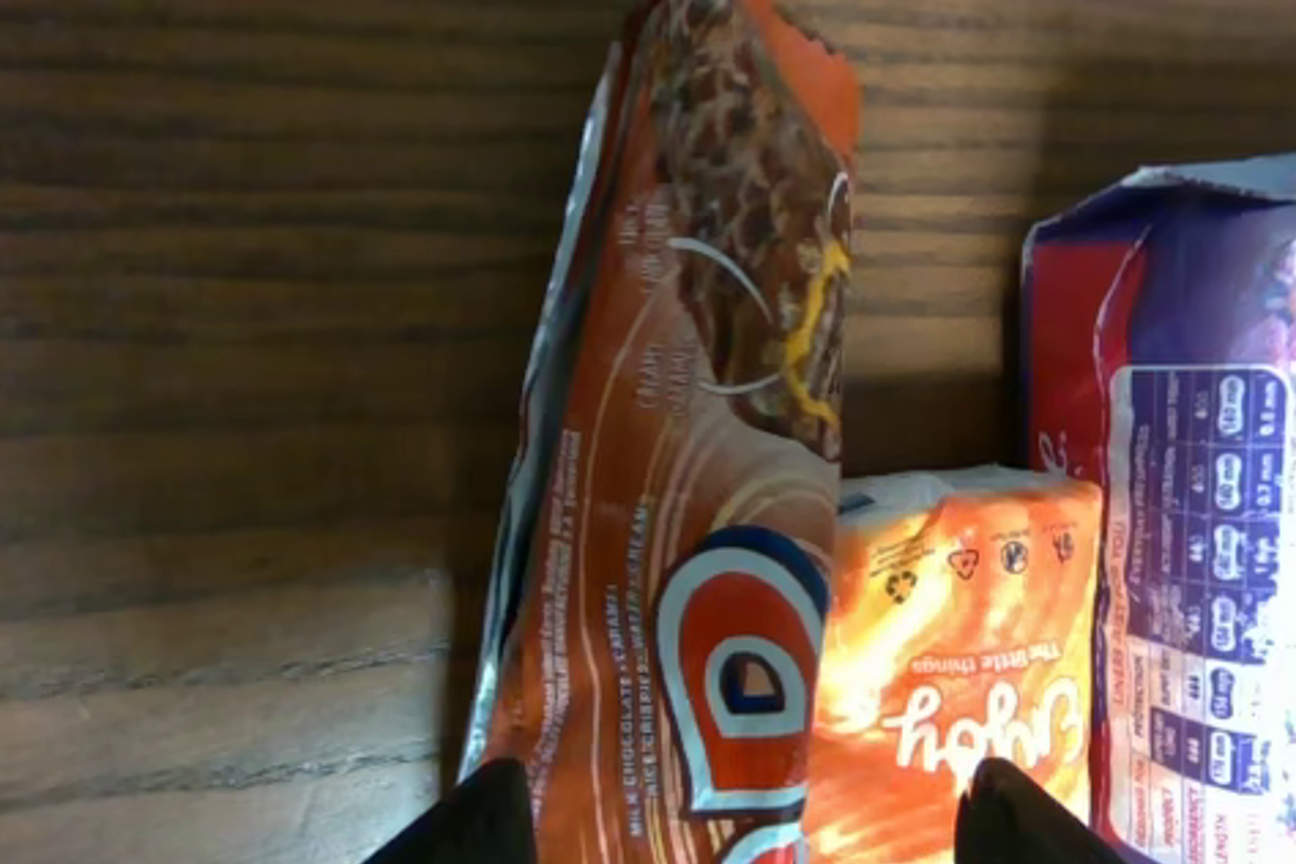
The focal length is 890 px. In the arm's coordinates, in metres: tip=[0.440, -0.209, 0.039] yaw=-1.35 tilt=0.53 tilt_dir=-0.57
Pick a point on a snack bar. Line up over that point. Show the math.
Snack bar: pixel (687, 550)
Where the gripper would land: (703, 771)
Gap right in the image: about -0.001 m
Gap up in the image: about 0.026 m
Image right, in the arm's axes = (cos(yaw), sin(yaw)) = (cos(-1.35), sin(-1.35)) = (0.219, -0.976)
Image up, in the arm's axes = (-sin(yaw), cos(yaw)) = (0.976, 0.219)
Move = gap right * image right + gap up * image up = -0.001 * (0.219, -0.976) + 0.026 * (0.976, 0.219) = (0.025, 0.007) m
Target = tip + move = (0.440, -0.209) + (0.025, 0.007) = (0.465, -0.202) m
Distance to move = sqrt(0.025^2 + 0.007^2) = 0.026 m
Lined up to begin with (within 0.02 m)? 0.026 >= 0.02, so no
